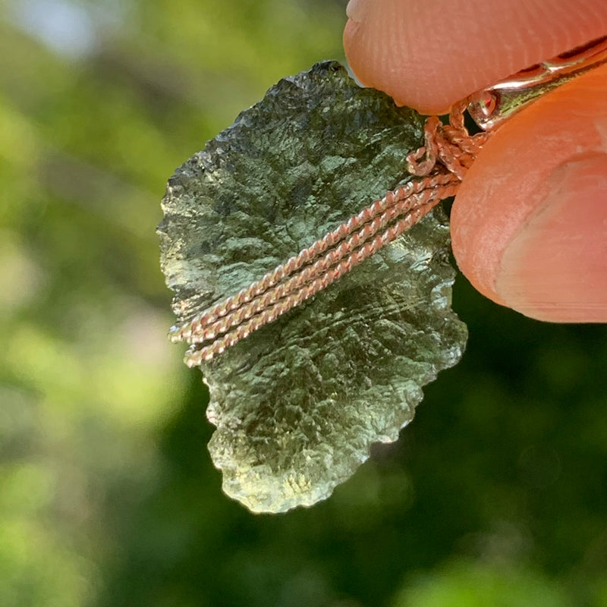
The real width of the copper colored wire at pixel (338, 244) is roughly 0.1 inches.
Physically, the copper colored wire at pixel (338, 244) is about 0.9 inches in length.
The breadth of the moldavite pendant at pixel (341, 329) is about 0.7 inches.
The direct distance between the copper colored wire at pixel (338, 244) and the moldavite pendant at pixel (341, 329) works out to 0.2 inches.
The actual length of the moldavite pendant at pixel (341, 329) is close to 1.1 inches.
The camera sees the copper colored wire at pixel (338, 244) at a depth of 2.5 inches.
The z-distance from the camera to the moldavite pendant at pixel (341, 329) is 2.6 inches.
